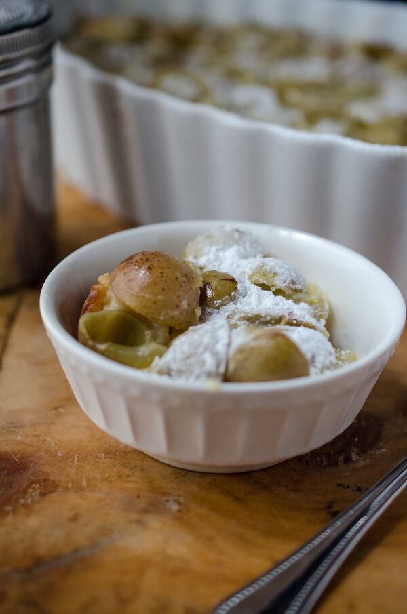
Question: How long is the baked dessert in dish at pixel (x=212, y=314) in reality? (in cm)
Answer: Best guess, 7.6 cm.

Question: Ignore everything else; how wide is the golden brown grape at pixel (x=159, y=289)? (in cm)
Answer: 1.8 cm wide.

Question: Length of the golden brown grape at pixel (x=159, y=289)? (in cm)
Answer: I'd put the golden brown grape at pixel (x=159, y=289) at 2.6 cm.

